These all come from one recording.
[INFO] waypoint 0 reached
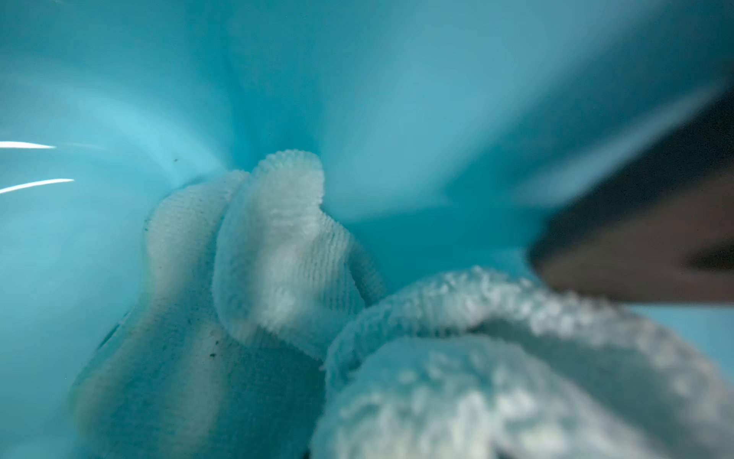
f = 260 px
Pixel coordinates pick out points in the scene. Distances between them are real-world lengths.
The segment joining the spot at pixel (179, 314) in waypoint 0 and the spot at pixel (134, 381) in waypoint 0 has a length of 0.023 m.
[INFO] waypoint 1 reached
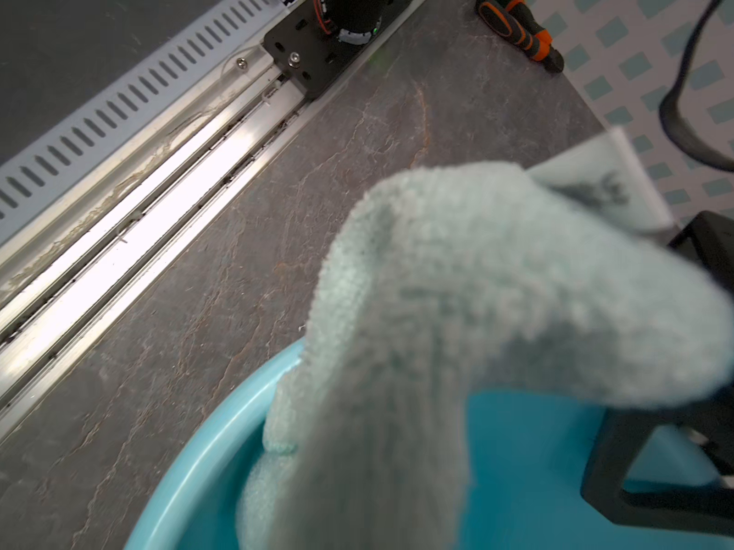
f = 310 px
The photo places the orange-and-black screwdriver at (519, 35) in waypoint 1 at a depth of 0.439 m.
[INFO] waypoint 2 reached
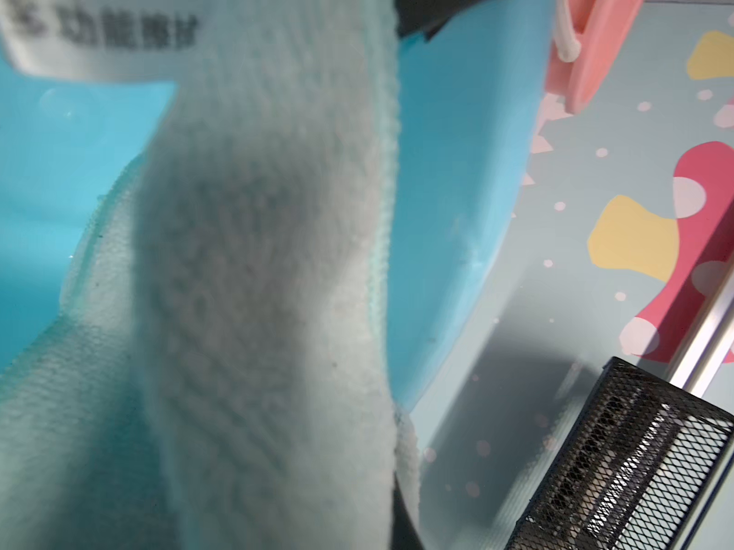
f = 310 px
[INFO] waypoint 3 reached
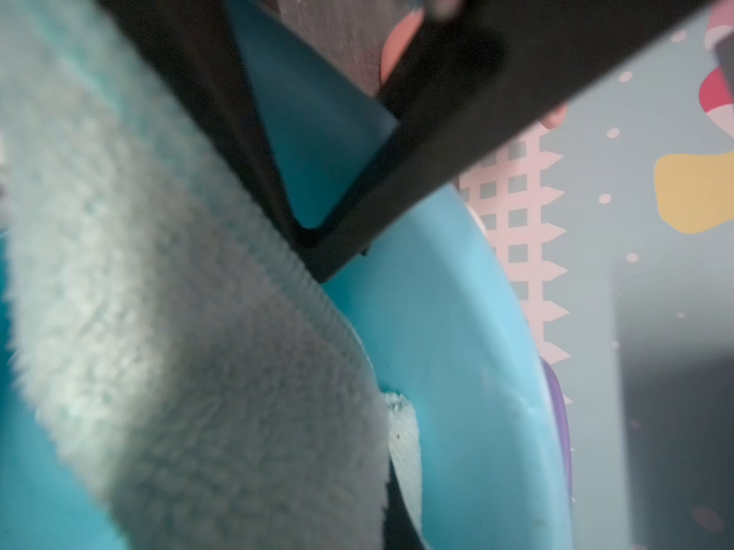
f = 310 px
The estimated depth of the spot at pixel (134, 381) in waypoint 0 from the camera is 0.091 m.
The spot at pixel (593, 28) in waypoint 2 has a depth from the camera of 0.290 m.
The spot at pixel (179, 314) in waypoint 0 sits 0.100 m from the camera.
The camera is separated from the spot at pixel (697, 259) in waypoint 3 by 0.450 m.
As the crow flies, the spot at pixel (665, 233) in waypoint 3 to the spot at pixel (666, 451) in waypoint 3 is 0.275 m.
